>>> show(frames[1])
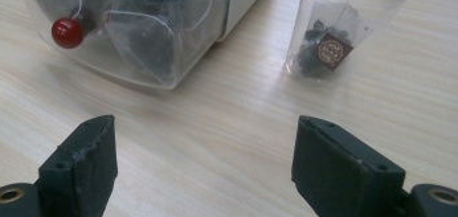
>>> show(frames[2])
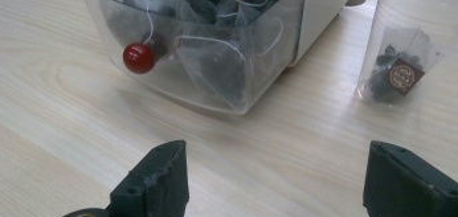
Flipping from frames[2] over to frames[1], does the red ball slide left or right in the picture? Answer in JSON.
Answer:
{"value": "left"}
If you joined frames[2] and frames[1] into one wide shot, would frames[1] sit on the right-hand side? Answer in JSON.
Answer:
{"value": "yes"}
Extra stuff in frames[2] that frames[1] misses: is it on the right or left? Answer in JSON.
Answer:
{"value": "left"}
